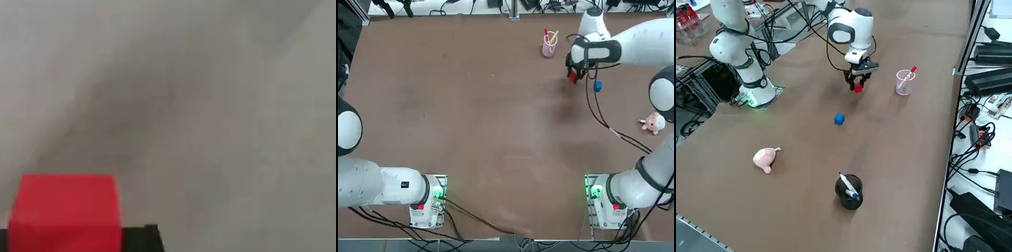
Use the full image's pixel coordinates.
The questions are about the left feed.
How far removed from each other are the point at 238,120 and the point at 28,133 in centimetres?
10.7

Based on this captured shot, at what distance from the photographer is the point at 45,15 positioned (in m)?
0.197

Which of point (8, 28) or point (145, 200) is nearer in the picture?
point (8, 28)

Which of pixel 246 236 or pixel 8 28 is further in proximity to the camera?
pixel 246 236

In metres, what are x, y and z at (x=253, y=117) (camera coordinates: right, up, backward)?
(0.043, 0.004, -0.238)

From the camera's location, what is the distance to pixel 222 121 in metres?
0.234

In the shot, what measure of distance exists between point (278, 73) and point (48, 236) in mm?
157

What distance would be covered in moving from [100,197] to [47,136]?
0.086 m

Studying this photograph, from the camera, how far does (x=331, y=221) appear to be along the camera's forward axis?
0.874 feet

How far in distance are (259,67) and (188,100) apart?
0.132 ft

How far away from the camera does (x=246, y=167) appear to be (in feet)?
0.800

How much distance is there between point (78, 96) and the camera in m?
0.210

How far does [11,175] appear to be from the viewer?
20.9cm

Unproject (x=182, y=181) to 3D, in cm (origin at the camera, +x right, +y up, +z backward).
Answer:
(0.7, -2.8, -23.5)

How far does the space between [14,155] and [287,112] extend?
0.141m

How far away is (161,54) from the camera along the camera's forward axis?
21.7 cm

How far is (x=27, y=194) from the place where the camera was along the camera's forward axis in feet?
0.436

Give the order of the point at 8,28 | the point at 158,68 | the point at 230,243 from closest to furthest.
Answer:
1. the point at 8,28
2. the point at 158,68
3. the point at 230,243

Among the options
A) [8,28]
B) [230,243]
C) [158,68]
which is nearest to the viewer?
[8,28]

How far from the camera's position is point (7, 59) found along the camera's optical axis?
0.196 metres

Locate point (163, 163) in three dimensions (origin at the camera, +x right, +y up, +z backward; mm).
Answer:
(-3, -19, -230)

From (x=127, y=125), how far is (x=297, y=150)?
0.094 m

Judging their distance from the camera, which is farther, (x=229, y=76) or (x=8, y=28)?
(x=229, y=76)
